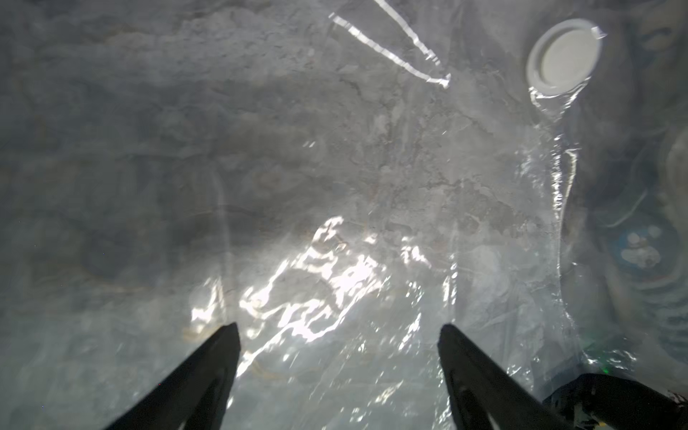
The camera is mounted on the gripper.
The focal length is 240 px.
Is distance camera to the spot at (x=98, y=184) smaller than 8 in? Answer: Yes
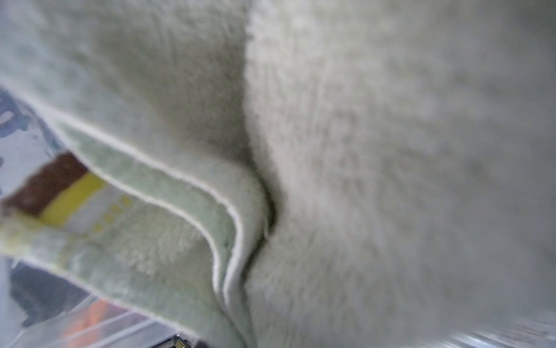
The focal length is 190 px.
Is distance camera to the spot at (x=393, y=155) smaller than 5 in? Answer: Yes
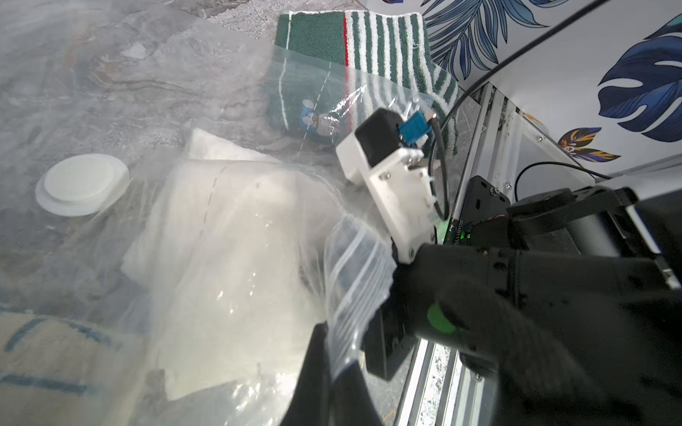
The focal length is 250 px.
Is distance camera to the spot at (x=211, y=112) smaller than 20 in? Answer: Yes
